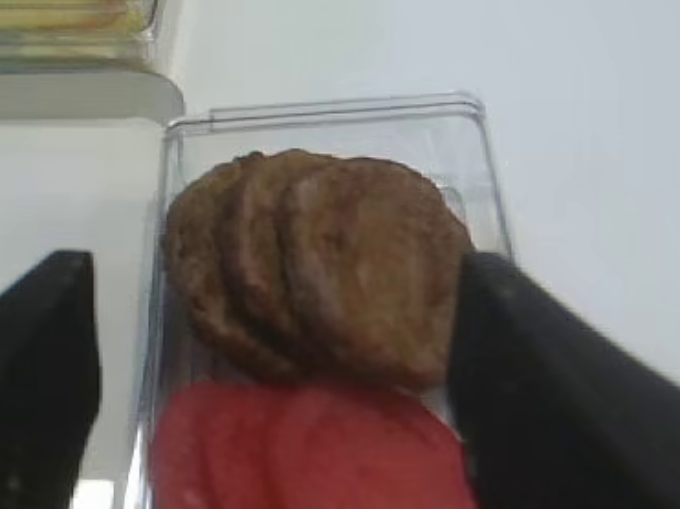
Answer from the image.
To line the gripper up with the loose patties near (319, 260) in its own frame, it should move 0.6 inches to the right and 3.5 inches down.
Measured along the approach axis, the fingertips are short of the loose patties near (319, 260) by 6.6 inches.
